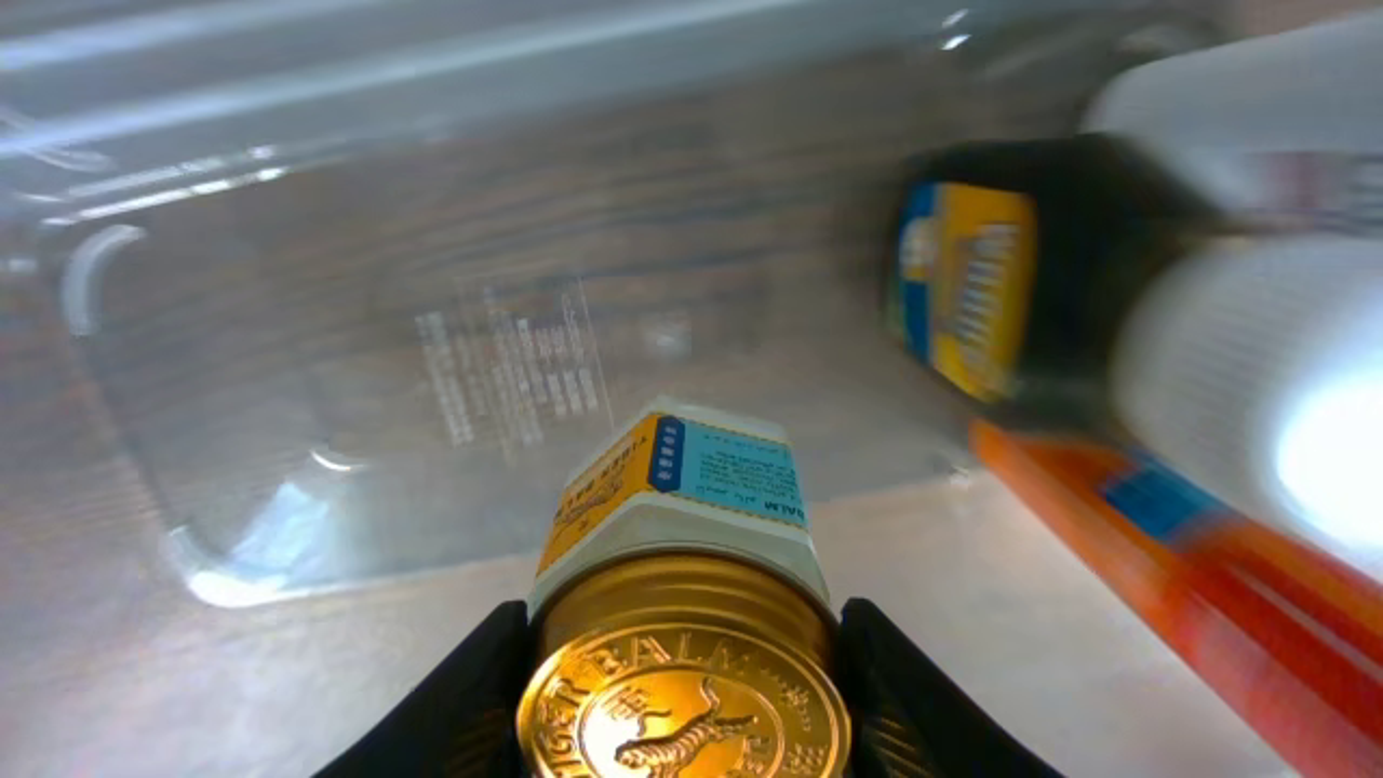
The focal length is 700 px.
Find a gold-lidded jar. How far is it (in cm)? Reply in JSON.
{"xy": [679, 688], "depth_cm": 7.5}
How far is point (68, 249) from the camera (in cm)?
16.6
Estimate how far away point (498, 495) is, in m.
0.190
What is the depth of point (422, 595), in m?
0.199
